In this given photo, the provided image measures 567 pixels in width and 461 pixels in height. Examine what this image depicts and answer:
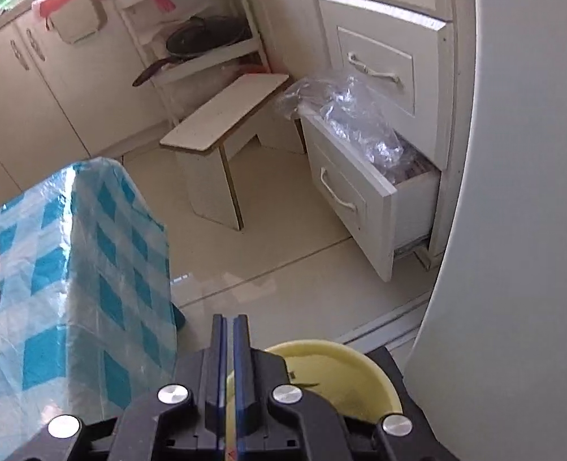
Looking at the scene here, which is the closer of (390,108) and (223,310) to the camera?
(390,108)

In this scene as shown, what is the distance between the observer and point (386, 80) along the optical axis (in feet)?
1.588

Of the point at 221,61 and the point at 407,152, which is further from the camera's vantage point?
the point at 221,61

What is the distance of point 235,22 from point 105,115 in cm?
60.6

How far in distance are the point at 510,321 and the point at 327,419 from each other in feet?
0.719

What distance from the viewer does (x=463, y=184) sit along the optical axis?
0.730 feet

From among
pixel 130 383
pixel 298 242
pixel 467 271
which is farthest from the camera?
pixel 298 242

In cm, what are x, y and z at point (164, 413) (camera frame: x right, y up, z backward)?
(-2.5, -4.1, -6.6)

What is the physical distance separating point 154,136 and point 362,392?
4.102 feet

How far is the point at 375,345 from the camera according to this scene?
63.1cm

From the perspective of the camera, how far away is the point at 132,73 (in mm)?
1092

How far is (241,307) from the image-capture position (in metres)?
0.742

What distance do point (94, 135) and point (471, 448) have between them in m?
1.459

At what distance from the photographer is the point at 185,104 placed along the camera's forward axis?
105.7cm

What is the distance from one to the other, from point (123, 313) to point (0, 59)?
115.9 cm

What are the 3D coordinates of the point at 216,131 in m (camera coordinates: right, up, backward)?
(-0.147, 0.226, -0.759)

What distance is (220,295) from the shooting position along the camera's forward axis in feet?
2.539

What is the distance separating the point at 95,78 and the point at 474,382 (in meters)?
1.352

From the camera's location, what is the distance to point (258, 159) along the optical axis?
1.090 metres

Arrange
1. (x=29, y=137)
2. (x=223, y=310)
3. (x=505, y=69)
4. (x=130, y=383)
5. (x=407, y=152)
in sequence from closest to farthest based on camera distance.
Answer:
1. (x=505, y=69)
2. (x=130, y=383)
3. (x=407, y=152)
4. (x=223, y=310)
5. (x=29, y=137)

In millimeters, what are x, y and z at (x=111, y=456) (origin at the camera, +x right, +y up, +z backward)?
(-31, -44, -50)

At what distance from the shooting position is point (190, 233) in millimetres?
930

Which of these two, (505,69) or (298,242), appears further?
(298,242)
